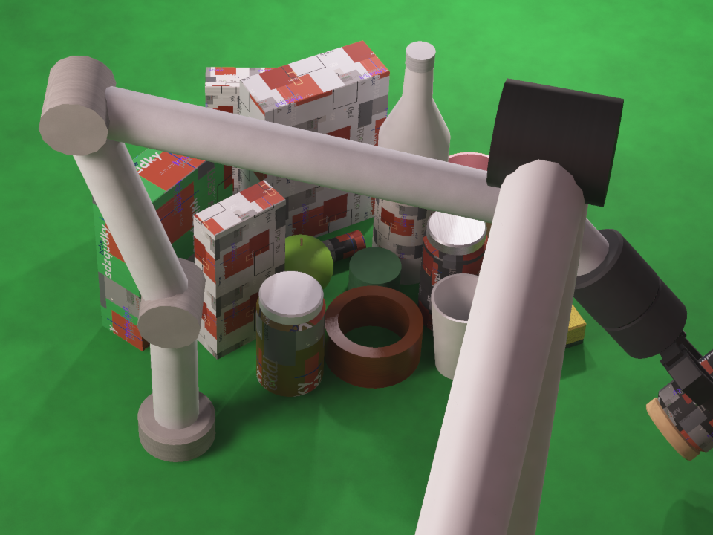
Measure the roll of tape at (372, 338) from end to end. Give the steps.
Physical span ≈ 11.4 cm
Endpoints: (371, 388), (375, 286)
Apparent span = √((375 - 371)² + (388 - 286)²) = 102 px
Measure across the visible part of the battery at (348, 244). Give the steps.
Physical span ≈ 4.2 cm
Endpoints: (329, 251), (364, 239)
Apparent span = √((364 - 329)² + (251 - 239)²) = 37 px
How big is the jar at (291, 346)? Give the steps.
Physical span ≈ 13.5 cm
Endpoints: (291, 271), (291, 396)
Apparent span = 396 - 271 = 125 px
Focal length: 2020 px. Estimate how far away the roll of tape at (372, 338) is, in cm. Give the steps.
Distance from the camera = focal length × physical span / apparent span = 2020 × 11.4 / 102 = 225.8 cm
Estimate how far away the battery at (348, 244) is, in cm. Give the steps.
Distance from the camera = focal length × physical span / apparent span = 2020 × 4.2 / 37 = 229.3 cm
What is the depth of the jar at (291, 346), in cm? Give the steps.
Distance from the camera = focal length × physical span / apparent span = 2020 × 13.5 / 125 = 218.2 cm
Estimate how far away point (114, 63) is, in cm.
249.1
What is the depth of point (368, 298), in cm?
216.3
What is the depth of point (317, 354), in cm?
208.5
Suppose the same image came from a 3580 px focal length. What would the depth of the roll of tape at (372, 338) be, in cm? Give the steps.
Distance from the camera = focal length × physical span / apparent span = 3580 × 11.4 / 102 = 400.1 cm
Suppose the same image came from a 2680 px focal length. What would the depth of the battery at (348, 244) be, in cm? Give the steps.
Distance from the camera = focal length × physical span / apparent span = 2680 × 4.2 / 37 = 304.2 cm
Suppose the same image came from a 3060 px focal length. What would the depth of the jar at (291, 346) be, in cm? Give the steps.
Distance from the camera = focal length × physical span / apparent span = 3060 × 13.5 / 125 = 330.5 cm
